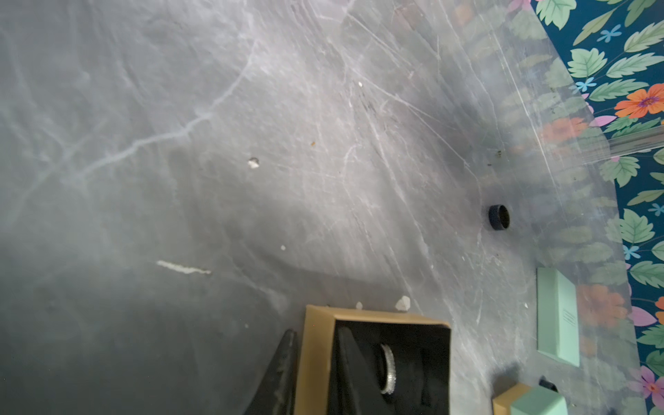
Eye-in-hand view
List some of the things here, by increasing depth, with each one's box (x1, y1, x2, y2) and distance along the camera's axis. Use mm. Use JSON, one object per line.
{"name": "small black object", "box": [489, 205, 510, 230], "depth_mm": 213}
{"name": "mint green box", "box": [537, 268, 580, 367], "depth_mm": 219}

